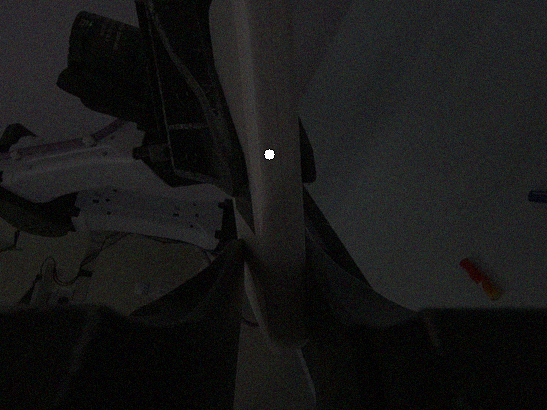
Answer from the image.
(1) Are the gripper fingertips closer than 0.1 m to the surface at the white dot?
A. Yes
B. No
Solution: A. Yes
